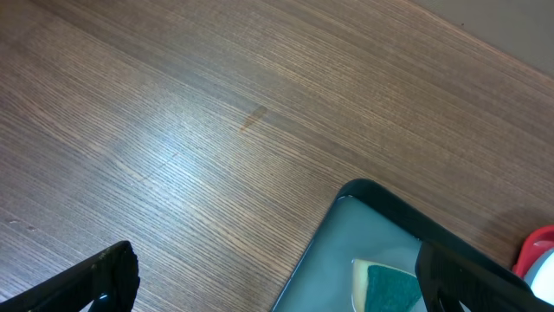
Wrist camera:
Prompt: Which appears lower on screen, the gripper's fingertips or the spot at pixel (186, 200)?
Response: The gripper's fingertips.

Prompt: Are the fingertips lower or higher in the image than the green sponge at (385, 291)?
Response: Higher.

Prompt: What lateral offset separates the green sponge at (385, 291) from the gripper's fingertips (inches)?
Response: 3.5 in right.

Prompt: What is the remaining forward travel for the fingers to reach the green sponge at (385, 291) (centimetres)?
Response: Roughly 8.4 cm.

